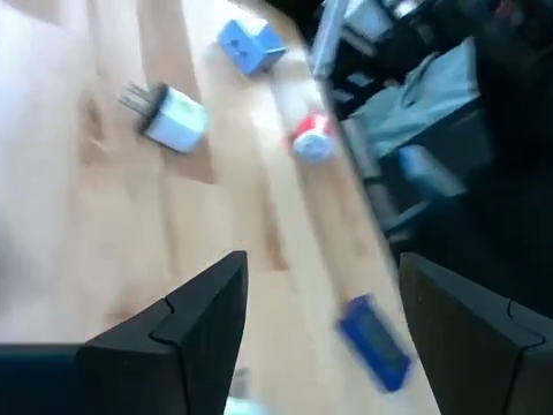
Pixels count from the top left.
The scene depth at pixel x=183, y=303 is 74 millimeters.
The direct distance between pixel x=183, y=303 and pixel x=249, y=54 works out to 322 millimeters.
Of the pair pixel x=351, y=141 and pixel x=126, y=330, the one farther out is pixel x=351, y=141.
The camera is separated from pixel x=357, y=180 by 405 millimeters.
Pixel x=126, y=330 lies at a distance from pixel x=378, y=301 of about 283 millimeters.
Measured from the camera, pixel x=378, y=301 is 318 millimeters away.
In camera coordinates, pixel x=249, y=54 has a depth of 353 millimeters.
